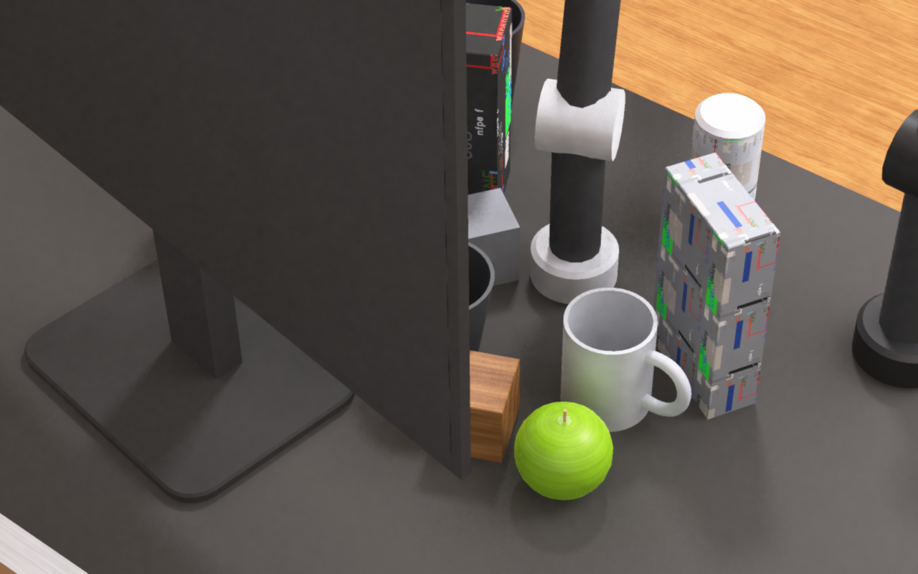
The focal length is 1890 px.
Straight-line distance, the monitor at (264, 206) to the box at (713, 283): 0.33 meters.
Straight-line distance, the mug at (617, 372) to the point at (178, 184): 0.33 meters.
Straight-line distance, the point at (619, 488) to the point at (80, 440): 0.39 meters.
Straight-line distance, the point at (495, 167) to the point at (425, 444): 0.38 meters.
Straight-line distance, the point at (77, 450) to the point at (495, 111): 0.41 meters.
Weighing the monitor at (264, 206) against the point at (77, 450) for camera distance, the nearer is the monitor at (264, 206).
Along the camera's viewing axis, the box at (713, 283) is 1.30 meters out.
